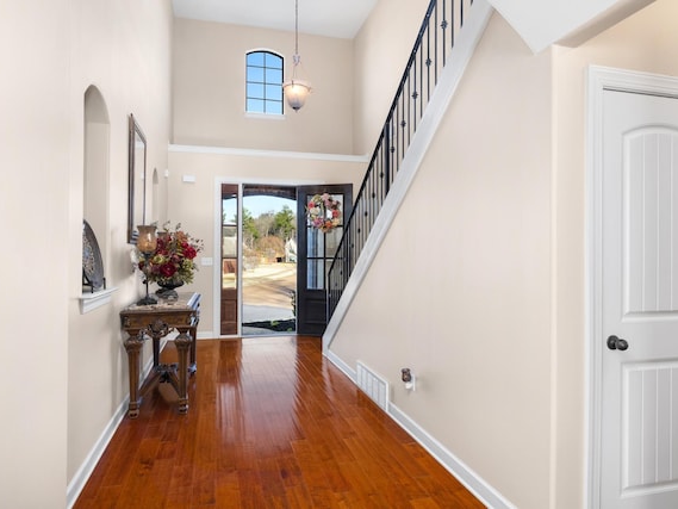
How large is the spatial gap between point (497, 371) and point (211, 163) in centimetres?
539

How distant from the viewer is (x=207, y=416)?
11.3 feet

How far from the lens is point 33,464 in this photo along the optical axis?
1.58 metres

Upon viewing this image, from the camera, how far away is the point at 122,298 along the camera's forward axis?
11.4 ft

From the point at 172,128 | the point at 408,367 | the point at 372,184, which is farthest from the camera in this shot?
the point at 172,128

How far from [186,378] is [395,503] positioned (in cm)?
206

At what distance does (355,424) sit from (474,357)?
128cm

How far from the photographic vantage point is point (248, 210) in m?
9.59

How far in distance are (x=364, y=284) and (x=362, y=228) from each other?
1.14m

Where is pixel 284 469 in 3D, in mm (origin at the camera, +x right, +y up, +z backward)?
(-333, -1300, -2622)

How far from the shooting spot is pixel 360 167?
6977 millimetres

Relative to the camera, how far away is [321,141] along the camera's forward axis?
753 cm

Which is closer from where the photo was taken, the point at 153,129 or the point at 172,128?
the point at 153,129

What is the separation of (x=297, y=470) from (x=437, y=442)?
90 cm

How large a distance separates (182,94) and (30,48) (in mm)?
5822

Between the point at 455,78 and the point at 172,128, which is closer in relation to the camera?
the point at 455,78

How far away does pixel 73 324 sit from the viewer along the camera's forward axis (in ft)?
7.36

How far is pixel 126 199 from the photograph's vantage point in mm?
3436

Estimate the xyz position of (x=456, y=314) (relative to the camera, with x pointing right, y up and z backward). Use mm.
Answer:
(711, -360, -2635)

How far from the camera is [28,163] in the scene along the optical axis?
150cm

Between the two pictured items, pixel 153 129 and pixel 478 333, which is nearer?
pixel 478 333

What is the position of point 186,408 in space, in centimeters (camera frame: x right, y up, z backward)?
(-124, -125, -350)

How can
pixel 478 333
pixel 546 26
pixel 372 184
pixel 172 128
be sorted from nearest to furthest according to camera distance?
pixel 546 26 → pixel 478 333 → pixel 372 184 → pixel 172 128
